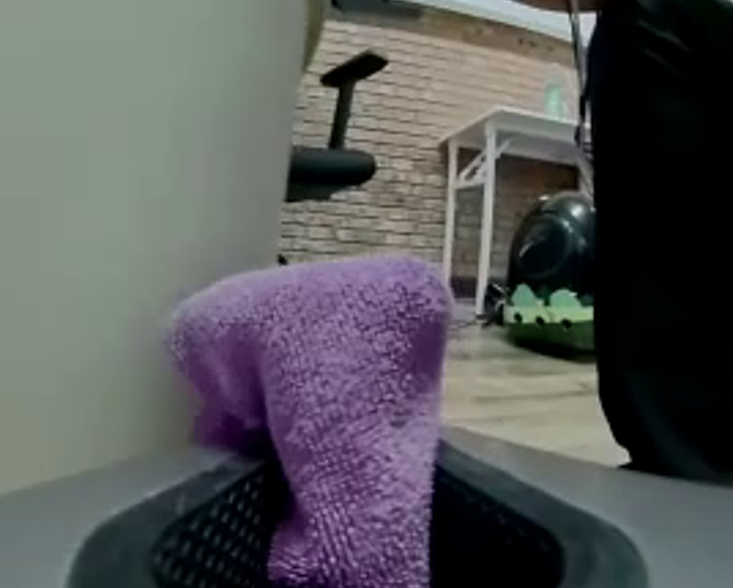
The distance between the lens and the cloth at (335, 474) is 0.087 m.
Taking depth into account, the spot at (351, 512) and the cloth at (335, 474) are 0.009 m apart.
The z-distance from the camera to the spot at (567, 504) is 0.071 m.
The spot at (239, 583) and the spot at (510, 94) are 2.246 m apart.
